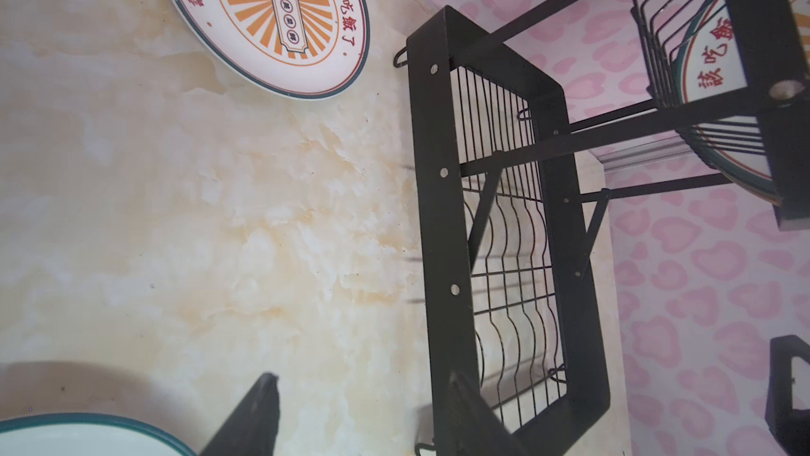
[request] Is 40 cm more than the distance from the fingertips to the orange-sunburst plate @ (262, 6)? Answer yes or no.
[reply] Yes.
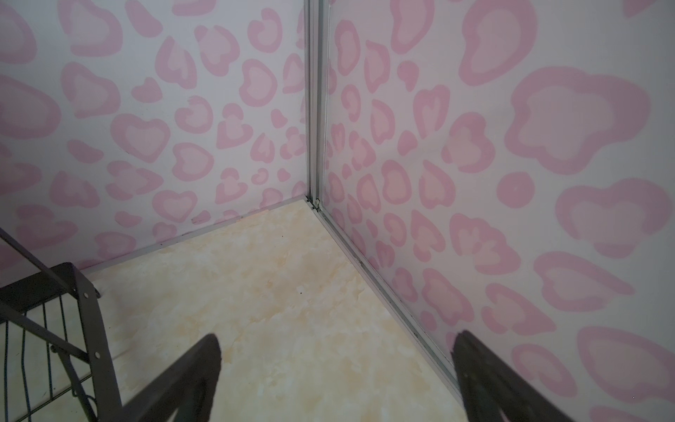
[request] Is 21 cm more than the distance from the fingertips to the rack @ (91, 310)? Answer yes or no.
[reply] No.
